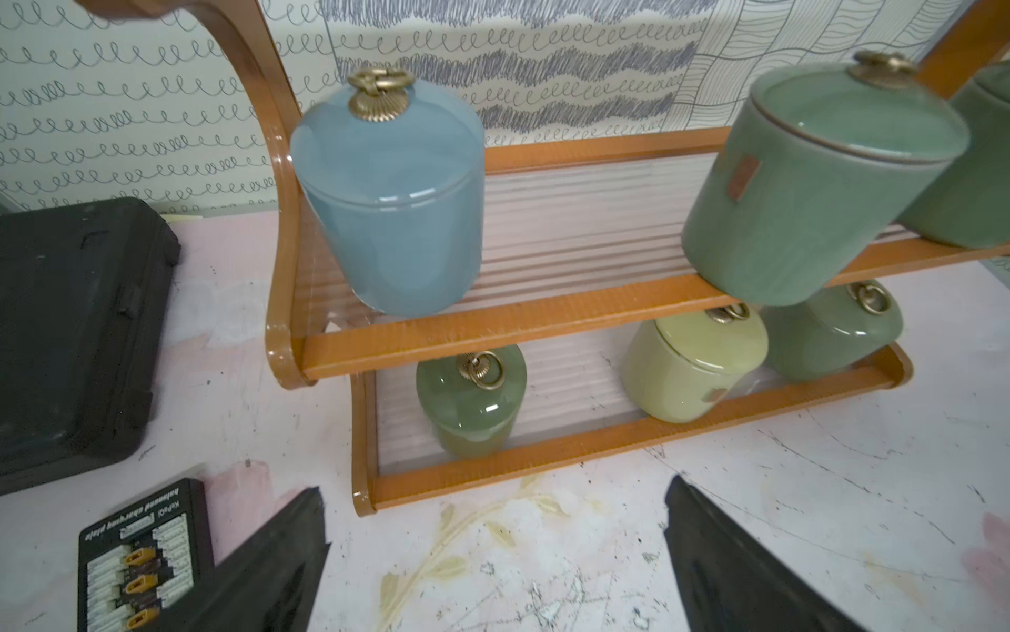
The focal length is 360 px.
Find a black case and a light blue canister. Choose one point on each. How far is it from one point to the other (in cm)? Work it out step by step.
Black case: pixel (89, 259), depth ≈ 30.1 cm
Light blue canister: pixel (387, 146), depth ≈ 12.4 cm
Offset across the image ≈ 31.0 cm
Depth offset = 30.1 − 12.4 = 17.7 cm
Straight-line distance = √(offset across the image² + depth offset²) = √(31.0² + 17.7²) = 35.7 cm
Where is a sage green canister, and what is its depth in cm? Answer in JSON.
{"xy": [843, 137], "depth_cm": 13.3}
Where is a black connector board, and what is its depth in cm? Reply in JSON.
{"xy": [145, 556], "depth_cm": 23.8}
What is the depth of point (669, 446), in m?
0.312
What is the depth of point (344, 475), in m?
0.287
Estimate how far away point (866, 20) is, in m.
0.451
